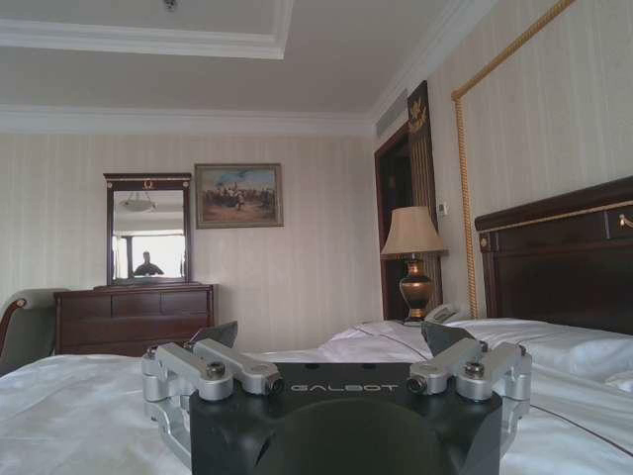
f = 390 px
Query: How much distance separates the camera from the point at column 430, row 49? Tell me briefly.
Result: The camera sees the point at column 430, row 49 at a depth of 2647 millimeters.
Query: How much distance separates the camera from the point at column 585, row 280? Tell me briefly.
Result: The camera sees the point at column 585, row 280 at a depth of 1452 millimeters.
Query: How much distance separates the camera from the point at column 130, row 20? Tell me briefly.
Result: The camera sees the point at column 130, row 20 at a depth of 2489 millimeters.
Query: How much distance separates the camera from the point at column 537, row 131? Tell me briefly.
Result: The camera sees the point at column 537, row 131 at a depth of 1724 millimeters.
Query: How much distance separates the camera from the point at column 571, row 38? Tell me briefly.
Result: The camera sees the point at column 571, row 38 at a depth of 1534 millimeters.
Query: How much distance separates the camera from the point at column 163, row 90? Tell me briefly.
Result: The camera sees the point at column 163, row 90 at a depth of 3184 millimeters.
